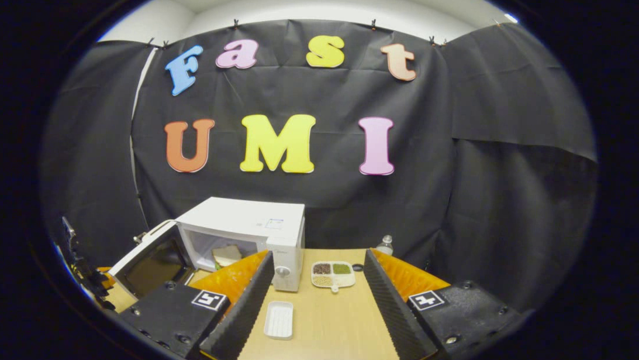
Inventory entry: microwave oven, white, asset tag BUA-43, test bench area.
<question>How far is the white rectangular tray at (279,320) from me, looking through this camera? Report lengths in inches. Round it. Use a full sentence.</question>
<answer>The z-distance from the camera to the white rectangular tray at (279,320) is 15 inches.</answer>
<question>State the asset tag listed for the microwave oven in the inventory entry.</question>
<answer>The asset tag listed for the microwave oven is BUA-43.</answer>
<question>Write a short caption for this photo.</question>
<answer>A gripper reaches over a wooden table with an open microwave and small dishes on it.</answer>
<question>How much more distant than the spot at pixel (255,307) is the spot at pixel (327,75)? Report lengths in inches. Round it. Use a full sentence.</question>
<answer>Seen from the camera, the spot at pixel (327,75) lies further off than the spot at pixel (255,307) by about 28 inches.</answer>
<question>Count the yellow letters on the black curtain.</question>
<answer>Two yellow letters</answer>
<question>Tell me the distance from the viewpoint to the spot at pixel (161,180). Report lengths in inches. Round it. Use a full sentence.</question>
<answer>The range from the camera to the spot at pixel (161,180) is 32 inches.</answer>
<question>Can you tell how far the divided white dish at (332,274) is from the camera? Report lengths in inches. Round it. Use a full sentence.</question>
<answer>The z-distance from the camera to the divided white dish at (332,274) is 25 inches.</answer>
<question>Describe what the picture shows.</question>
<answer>A fisheye view shows two gripper jaws over a light wooden table holding an open white microwave, a divided dish and a small white tray, with colourful letters spelling "Fast UMI" on a black curtain behind.</answer>
